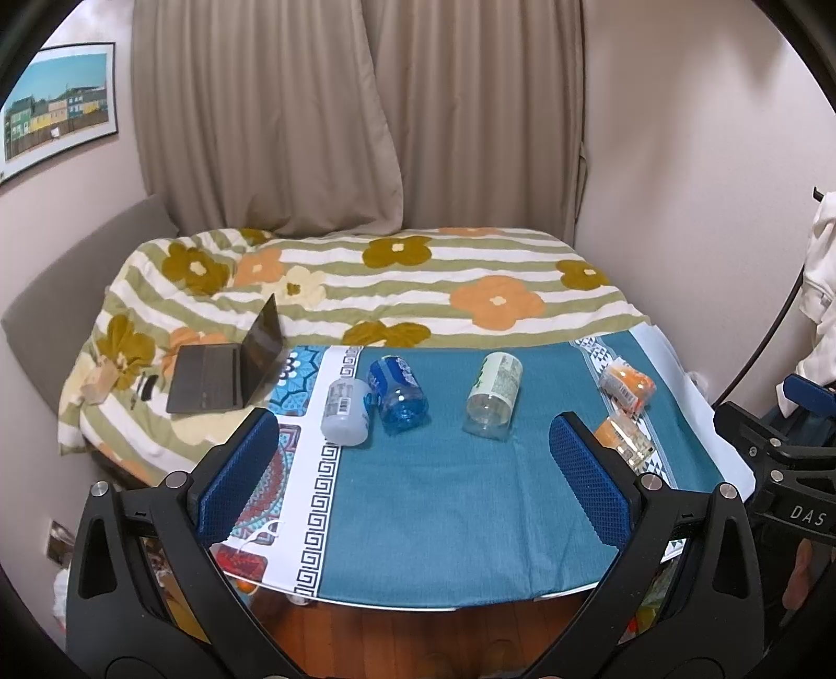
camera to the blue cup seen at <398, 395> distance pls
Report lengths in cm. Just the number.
39.4

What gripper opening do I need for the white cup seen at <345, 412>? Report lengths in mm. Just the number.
56

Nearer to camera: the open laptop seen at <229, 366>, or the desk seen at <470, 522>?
desk

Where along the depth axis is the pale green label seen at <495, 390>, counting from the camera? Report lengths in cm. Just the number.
38.8

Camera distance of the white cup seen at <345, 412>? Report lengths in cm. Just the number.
37.2

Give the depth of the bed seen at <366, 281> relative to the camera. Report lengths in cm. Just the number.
108.6

